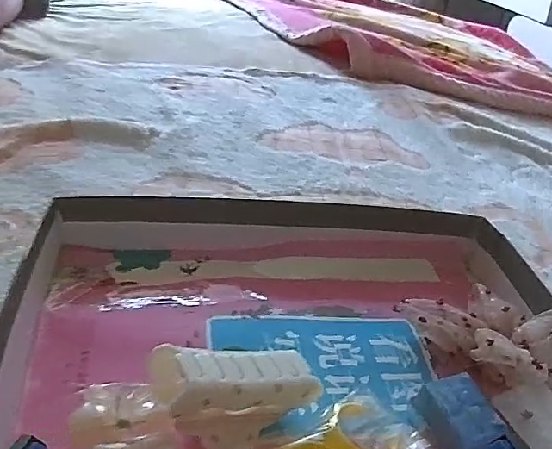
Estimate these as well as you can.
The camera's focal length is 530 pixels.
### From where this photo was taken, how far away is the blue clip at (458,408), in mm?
The camera is 222 mm from the blue clip at (458,408).

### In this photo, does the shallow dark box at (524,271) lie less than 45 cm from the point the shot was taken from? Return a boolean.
True

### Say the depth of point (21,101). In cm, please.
54.5 cm.

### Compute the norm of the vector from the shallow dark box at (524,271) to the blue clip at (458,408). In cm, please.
13.8 cm or so.

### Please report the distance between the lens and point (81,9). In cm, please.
Roughly 108.0 cm from the viewpoint.

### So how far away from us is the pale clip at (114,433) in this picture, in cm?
Around 18.6 cm.

